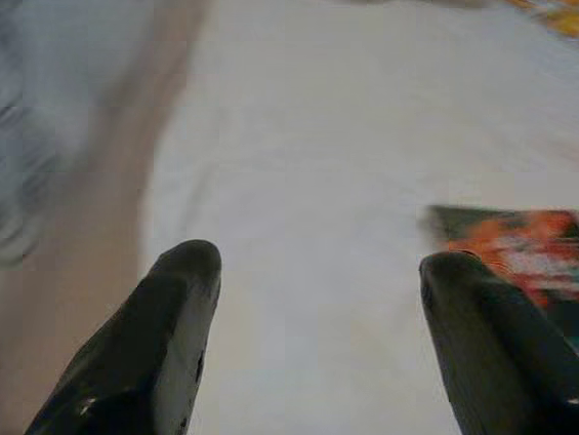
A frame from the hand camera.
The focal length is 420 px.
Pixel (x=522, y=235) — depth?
15.2 inches

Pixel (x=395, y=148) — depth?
20.0 inches

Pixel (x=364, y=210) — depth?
16.0 inches

